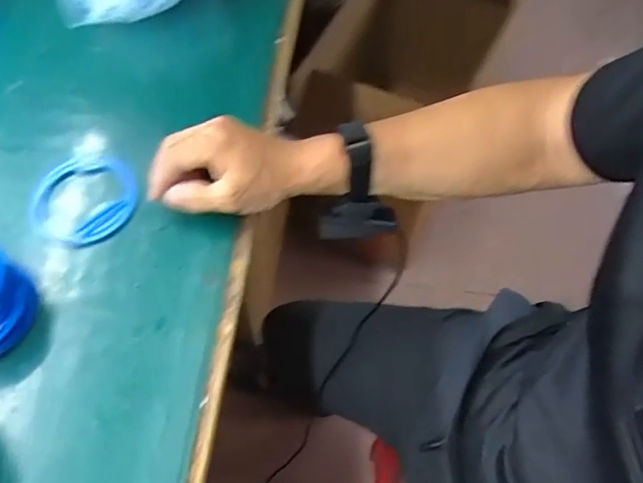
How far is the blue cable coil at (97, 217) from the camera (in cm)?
48.1
